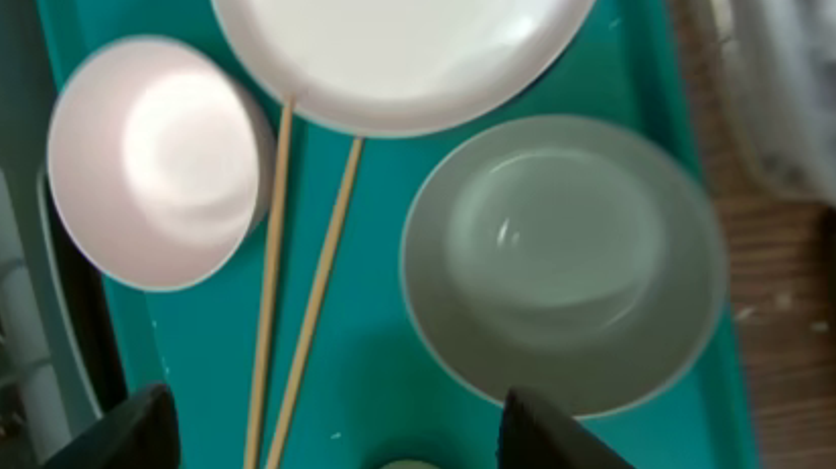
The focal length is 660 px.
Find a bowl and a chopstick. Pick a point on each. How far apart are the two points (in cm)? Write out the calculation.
Bowl: pixel (565, 264), depth ≈ 29.8 cm
Chopstick: pixel (356, 147), depth ≈ 32.4 cm
Offset in the image plane ≈ 10.8 cm
Depth offset = 32.4 - 29.8 = 2.6 cm
Distance = √(offset in the image plane² + depth offset²) = √(10.8² + 2.6²) = 11.1 cm
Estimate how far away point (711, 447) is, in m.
0.286
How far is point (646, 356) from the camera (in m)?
0.261
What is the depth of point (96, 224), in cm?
34.0
